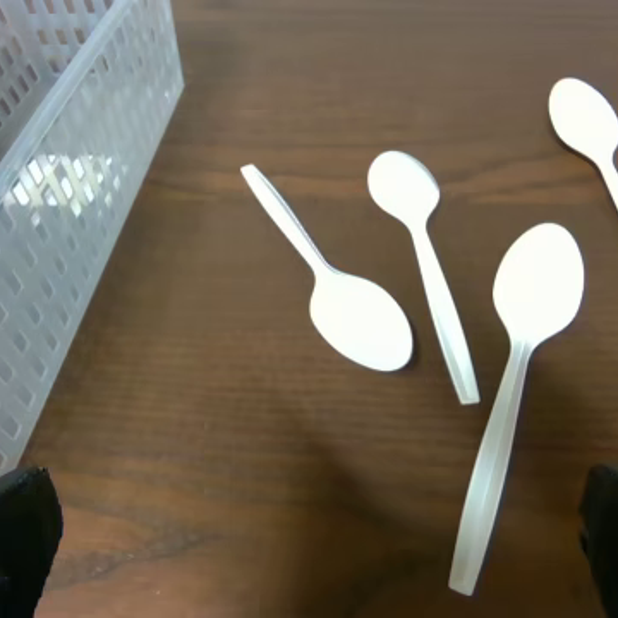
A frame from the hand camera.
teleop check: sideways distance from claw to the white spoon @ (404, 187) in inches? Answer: 2.0 inches right.
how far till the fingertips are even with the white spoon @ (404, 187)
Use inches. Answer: 9.3 inches.
